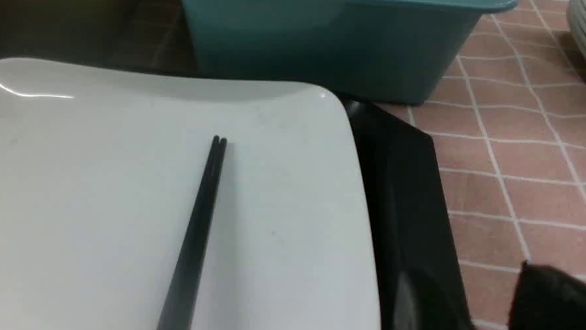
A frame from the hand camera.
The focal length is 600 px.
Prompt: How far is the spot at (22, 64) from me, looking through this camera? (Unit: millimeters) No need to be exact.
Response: Maybe 375 mm.

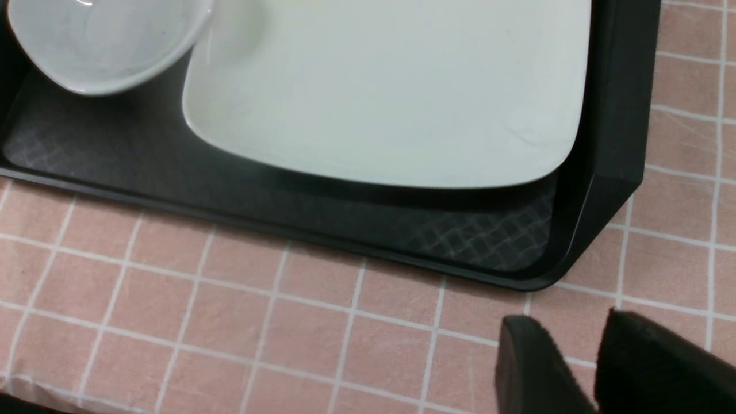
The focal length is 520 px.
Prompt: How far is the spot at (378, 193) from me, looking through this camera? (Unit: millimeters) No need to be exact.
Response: Maybe 327 mm.

